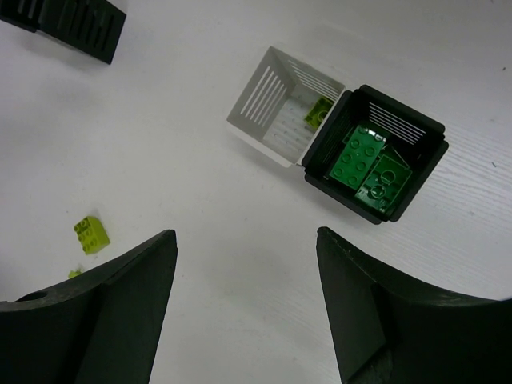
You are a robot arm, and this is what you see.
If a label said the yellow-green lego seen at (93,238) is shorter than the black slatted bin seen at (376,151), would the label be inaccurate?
No.
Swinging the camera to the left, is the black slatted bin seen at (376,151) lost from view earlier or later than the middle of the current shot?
Earlier.
